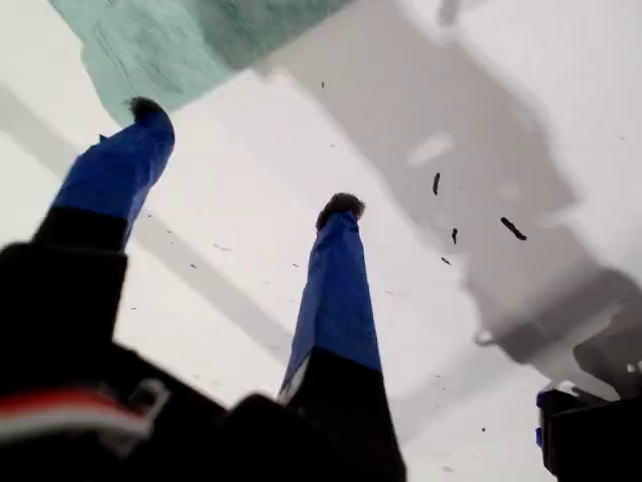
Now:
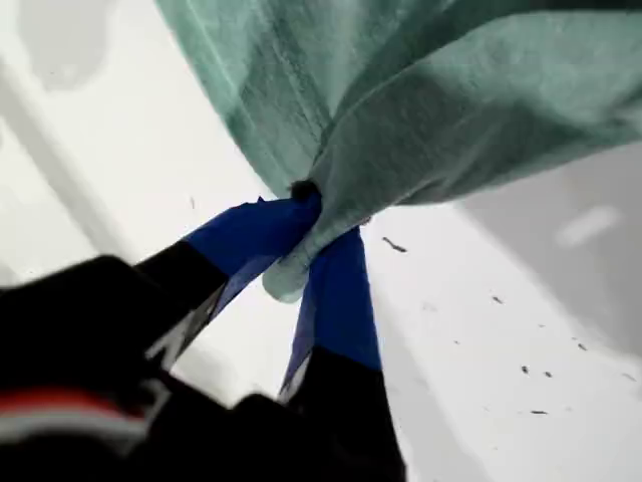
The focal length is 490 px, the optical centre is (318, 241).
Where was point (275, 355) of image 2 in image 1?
[185, 334]
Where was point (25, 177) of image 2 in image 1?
out of view
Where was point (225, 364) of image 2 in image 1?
[158, 356]
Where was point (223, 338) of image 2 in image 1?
[146, 334]
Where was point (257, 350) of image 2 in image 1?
[171, 335]
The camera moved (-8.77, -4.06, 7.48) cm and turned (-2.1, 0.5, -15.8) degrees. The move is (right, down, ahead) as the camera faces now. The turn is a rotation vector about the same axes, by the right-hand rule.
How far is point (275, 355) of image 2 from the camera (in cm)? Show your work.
In image 1: (185, 334)
Lens distortion: small
Corrected for the turn = (185, 334) rotated by (2.1, -0.5, 15.8) degrees = (163, 276)
Shift in x = 163 − 275 = -112 px
Pixels from centre = 163 − 318 = -155 px
Depth = (focal length × move right − pixels from centre × move ahead) / shift = (490 × (-8.77) − (-155) × 7.48) / (-112) = (-4297.3 − (-1159.4)) / (-112) = -3137.9 / (-112) = 28.0 cm
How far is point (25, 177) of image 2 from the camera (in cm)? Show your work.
In image 1: out of view, so can't triangulate
Depth ≈ 29.1 cm
